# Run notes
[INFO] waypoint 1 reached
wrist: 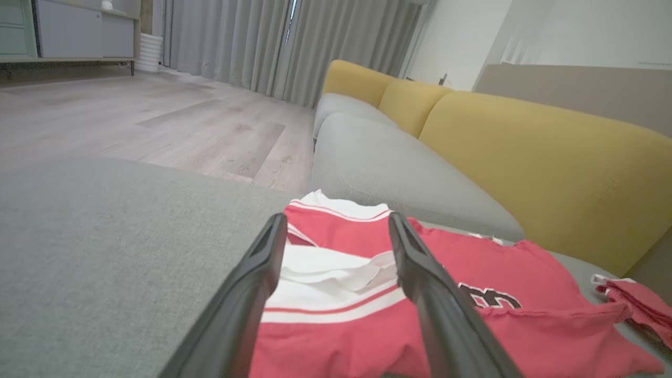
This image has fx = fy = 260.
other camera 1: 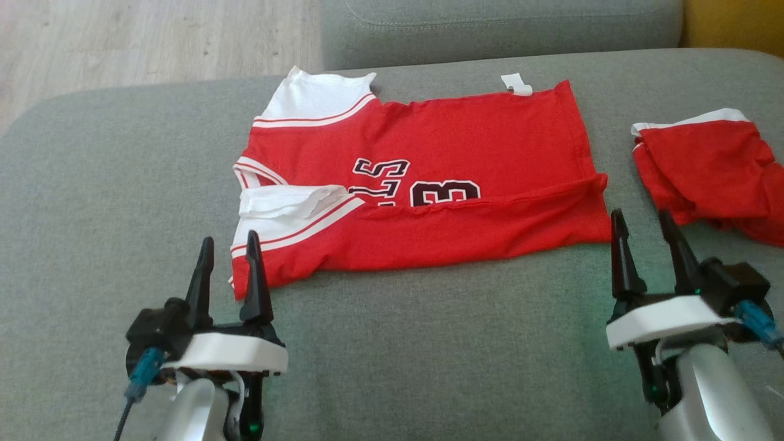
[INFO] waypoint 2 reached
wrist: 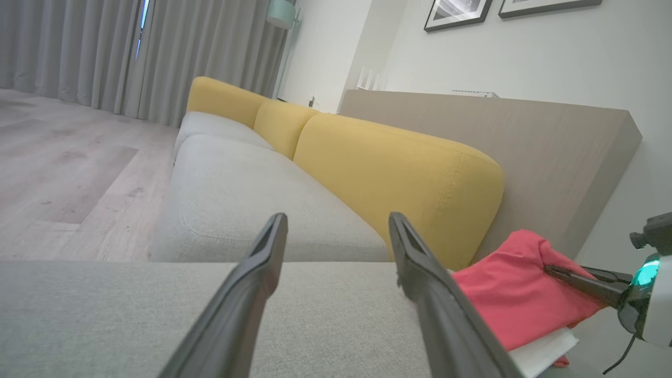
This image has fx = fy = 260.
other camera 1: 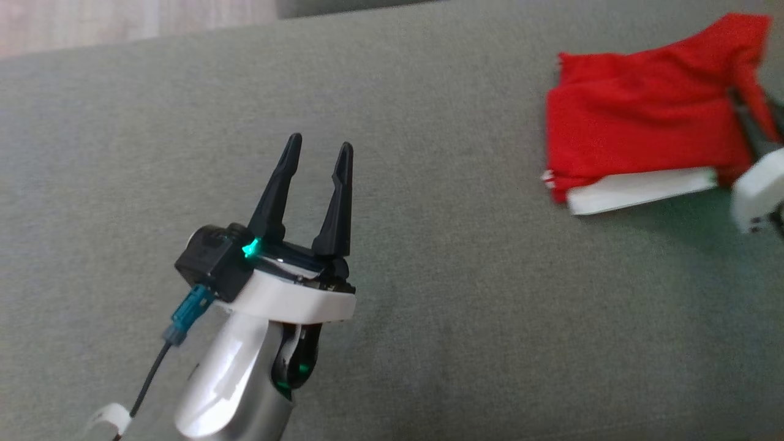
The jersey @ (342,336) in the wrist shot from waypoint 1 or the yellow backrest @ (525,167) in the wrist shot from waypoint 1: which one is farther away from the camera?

yellow backrest

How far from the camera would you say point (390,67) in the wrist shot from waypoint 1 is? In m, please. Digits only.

3.36

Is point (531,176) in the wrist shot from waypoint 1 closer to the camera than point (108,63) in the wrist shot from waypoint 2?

Yes

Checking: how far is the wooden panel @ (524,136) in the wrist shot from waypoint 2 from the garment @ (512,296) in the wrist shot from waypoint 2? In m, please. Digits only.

0.73

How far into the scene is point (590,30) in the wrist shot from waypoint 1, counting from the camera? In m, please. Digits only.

1.23

